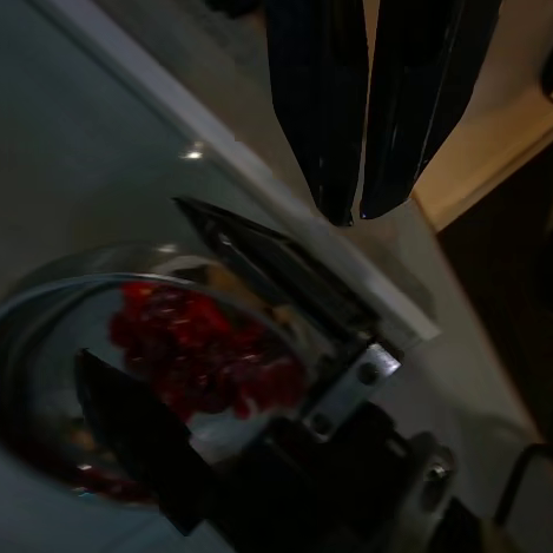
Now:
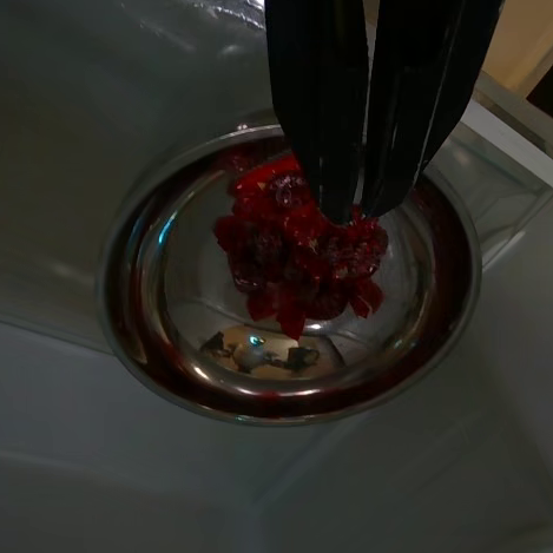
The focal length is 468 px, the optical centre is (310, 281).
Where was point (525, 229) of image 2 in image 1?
hidden
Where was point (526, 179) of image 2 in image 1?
[396, 323]
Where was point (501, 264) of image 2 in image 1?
hidden
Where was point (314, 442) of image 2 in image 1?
hidden
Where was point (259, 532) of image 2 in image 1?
out of view
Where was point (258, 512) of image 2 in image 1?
out of view
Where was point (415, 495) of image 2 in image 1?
out of view
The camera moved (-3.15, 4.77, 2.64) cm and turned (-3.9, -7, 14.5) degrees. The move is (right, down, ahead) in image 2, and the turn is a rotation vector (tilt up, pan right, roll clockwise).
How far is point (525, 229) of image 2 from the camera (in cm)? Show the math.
In image 1: hidden, so can't triangulate
Depth by eye ≈ 29.7 cm
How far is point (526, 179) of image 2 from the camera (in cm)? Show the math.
In image 1: (396, 323)
Lens distortion: small
With the camera's turn undone = (396, 323) rotated by (3.9, 7, -14.5) degrees = (460, 261)
Shift in y = 261 - 179 = 82 px
Pixels from centre = 261 - 281 = -20 px
Depth = (focal length * move down - pixels from centre * move ahead) / shift = (468 * 4.77 - (-20) * 2.64) / 82 = (2232.36 - (-52.8)) / 82 = 2285.16 / 82 = 27.9 cm
